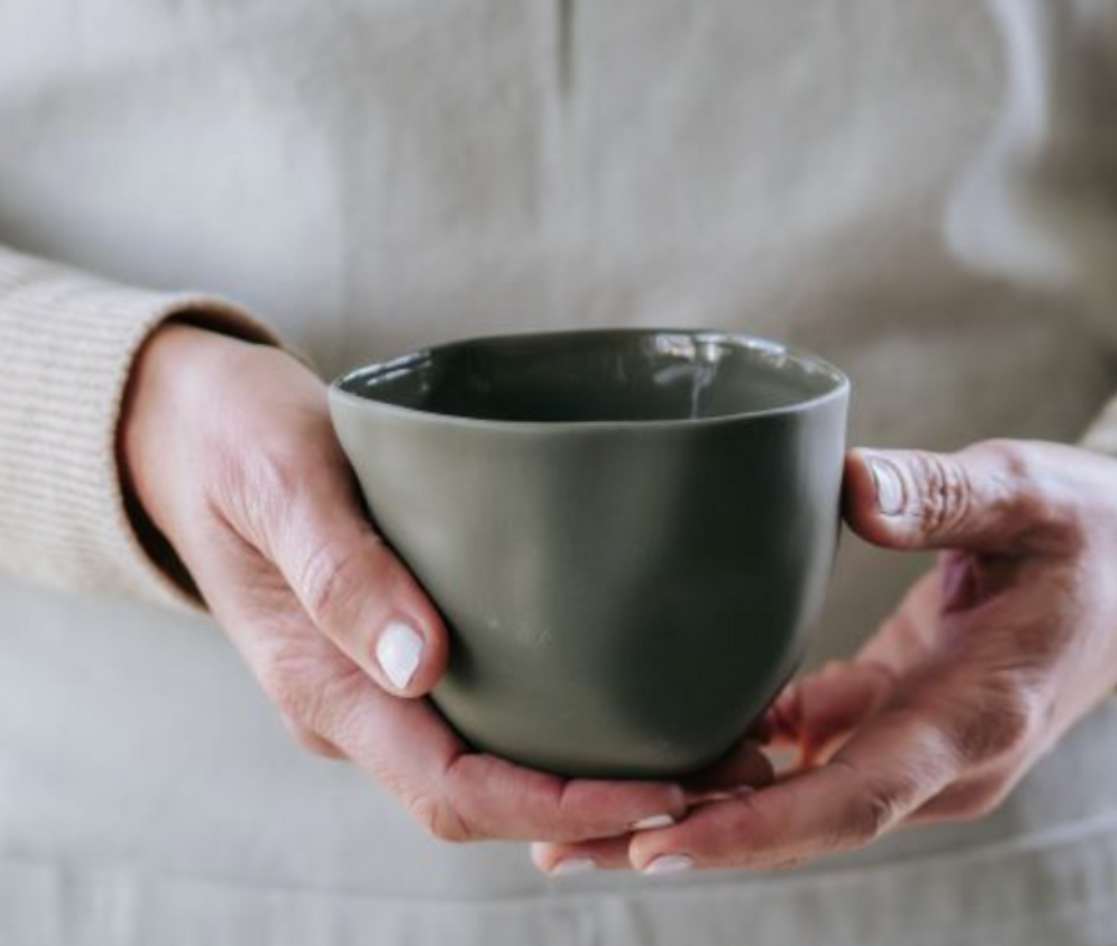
Question: Find the depth of the cup rim at (595, 424).
Answer: about 40.7 centimetres

Question: Find the true width of the green ceramic cup at (608, 532).
Answer: about 10.5 centimetres

Question: What is the true length of the cup rim at (595, 424), not its size in pixels?
Answer: about 10.5 centimetres

